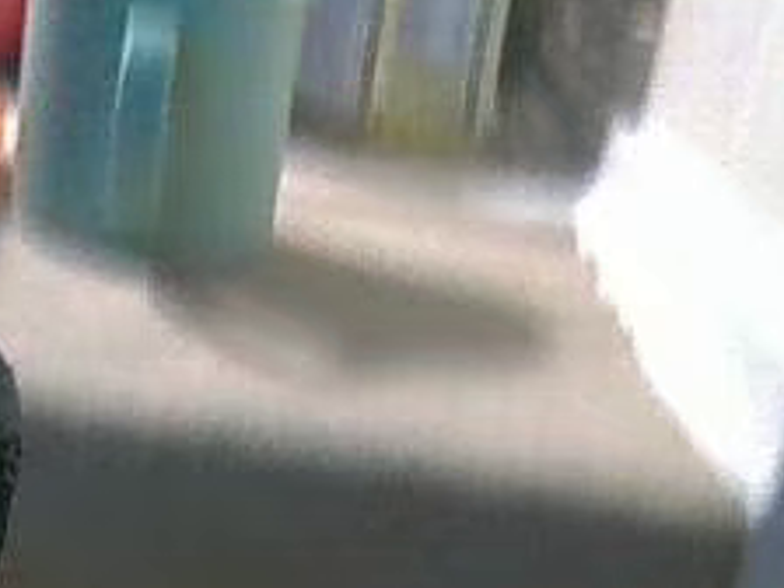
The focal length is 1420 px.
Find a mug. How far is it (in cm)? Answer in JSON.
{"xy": [159, 61], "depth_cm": 36.9}
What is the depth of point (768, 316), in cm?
33.2
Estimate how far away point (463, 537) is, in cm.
30.9
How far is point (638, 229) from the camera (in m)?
0.471
